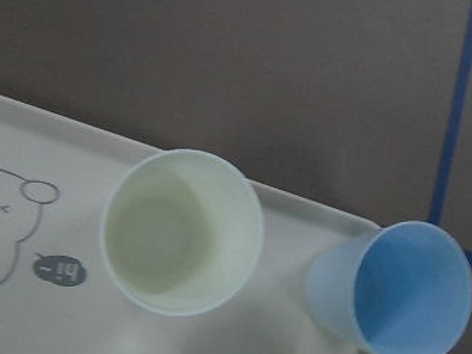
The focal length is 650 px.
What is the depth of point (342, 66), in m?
0.468
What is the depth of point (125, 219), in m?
0.363
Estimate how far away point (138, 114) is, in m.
0.398
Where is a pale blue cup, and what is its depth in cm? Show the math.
Location: (391, 290)
Endpoints: (320, 324), (471, 274)
Span in pixels = √((471 − 320)² + (324 − 274)²) = 159 px
Actual span ≈ 9.6 cm
Distance = focal length × actual span / span in pixels = 650 × 9.6 / 159 = 39.2 cm
